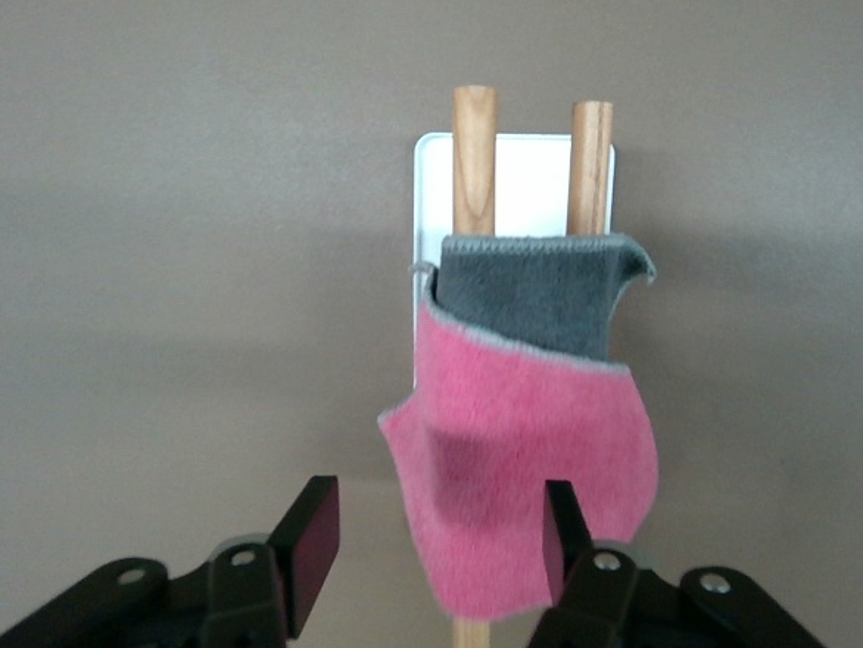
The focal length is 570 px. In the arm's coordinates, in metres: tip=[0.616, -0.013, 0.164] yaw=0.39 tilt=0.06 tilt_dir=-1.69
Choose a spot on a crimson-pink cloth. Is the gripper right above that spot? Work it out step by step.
Crimson-pink cloth: at (502, 416)
Going straight down, the gripper lands at: (449, 476)
Offset right in the picture ~ 0.019 m
Offset up in the picture ~ 0.022 m
Picture right, in the arm's axes = (cos(yaw), sin(yaw)) = (cos(0.39), sin(0.39)) = (0.925, 0.380)
Picture up, in the arm's axes = (-sin(yaw), cos(yaw)) = (-0.380, 0.925)
Move = offset right * picture right + offset up * picture up = 0.019 * (0.925, 0.380) + 0.022 * (-0.380, 0.925) = (0.009, 0.028) m
Target = tip + move = (0.616, -0.013) + (0.009, 0.028) = (0.625, 0.015) m
Length of the move = sqrt(0.009**2 + 0.028**2) = 0.029 m
Lined up (within 0.02 m)? 0.029 >= 0.02, so no
